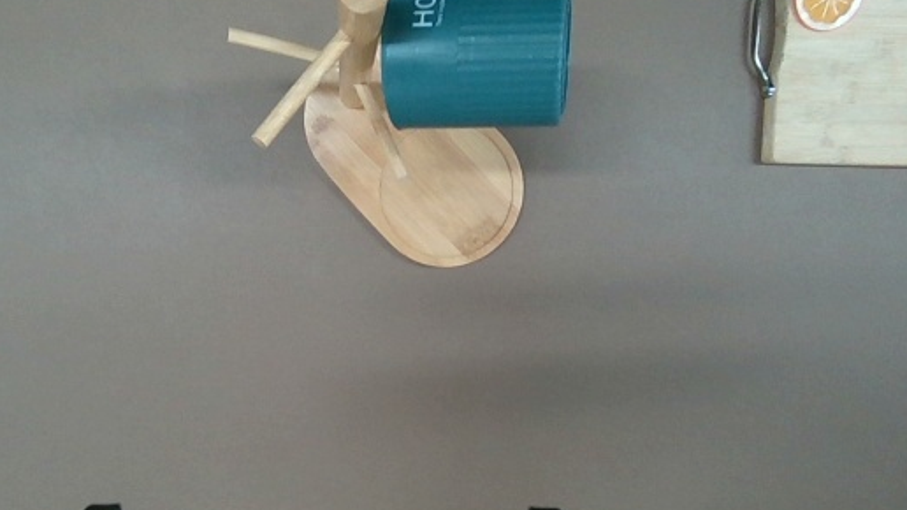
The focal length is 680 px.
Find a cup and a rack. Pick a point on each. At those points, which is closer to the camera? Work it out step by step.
Cup: pixel (477, 55), depth: about 35.7 cm
Rack: pixel (440, 204), depth: about 61.0 cm
Depths: 35.7 < 61.0
Closer: cup
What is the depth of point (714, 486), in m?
0.657
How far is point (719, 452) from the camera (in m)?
0.654
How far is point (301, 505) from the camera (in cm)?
64.2
